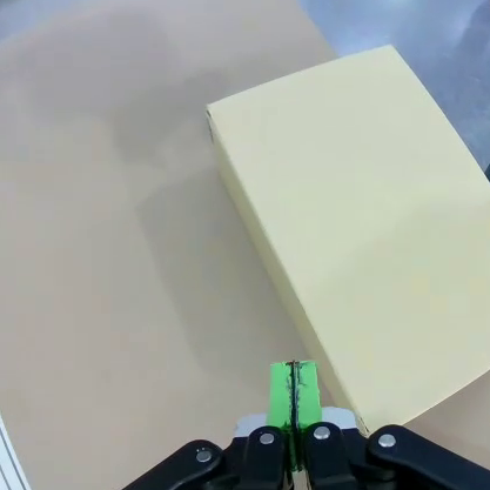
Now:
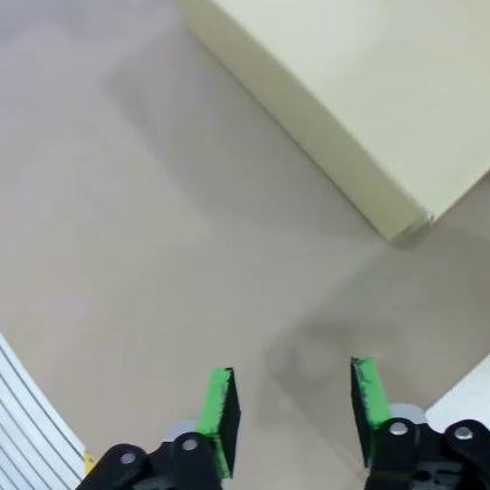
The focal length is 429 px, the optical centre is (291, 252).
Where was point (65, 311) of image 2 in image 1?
[53, 388]
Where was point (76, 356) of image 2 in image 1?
[54, 430]
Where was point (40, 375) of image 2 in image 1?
[17, 433]
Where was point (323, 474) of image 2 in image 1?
out of view
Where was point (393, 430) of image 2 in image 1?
on the gripper
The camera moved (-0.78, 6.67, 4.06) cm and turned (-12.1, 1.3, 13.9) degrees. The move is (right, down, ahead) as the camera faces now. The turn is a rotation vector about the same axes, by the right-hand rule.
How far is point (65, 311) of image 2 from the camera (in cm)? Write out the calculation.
In image 1: (53, 388)
Lens distortion: too large to triangulate
Depth by eye ≈ 42.5 cm
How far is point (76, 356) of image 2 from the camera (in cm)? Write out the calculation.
In image 1: (54, 430)
Lens distortion: too large to triangulate
Depth by eye ≈ 42.0 cm
